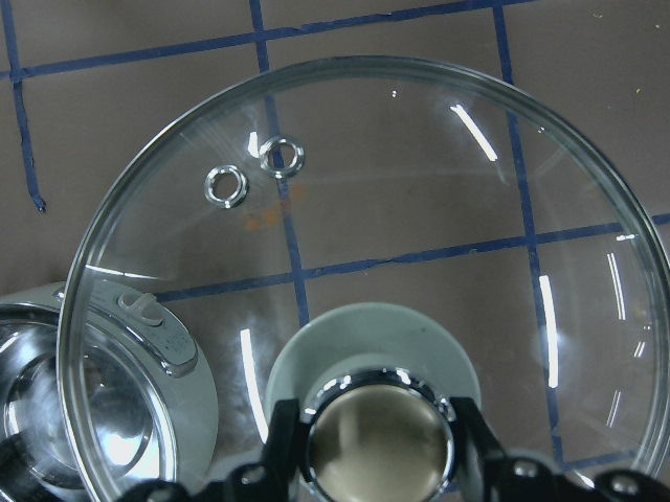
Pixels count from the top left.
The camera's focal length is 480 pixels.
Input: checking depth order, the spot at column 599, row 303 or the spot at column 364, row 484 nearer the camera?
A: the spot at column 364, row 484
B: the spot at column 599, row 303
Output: A
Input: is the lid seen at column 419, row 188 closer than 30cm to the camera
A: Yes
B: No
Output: B
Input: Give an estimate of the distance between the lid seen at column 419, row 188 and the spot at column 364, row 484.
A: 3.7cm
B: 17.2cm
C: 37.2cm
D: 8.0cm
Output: C
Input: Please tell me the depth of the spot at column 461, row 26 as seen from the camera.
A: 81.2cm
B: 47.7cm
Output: B
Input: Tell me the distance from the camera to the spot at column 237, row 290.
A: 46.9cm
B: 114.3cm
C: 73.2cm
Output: A
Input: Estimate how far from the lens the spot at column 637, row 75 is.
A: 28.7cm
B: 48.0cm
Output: B
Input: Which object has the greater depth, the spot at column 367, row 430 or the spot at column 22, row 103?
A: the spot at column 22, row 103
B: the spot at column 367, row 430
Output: A
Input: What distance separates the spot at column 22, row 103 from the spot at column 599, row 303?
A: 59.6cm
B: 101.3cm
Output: A
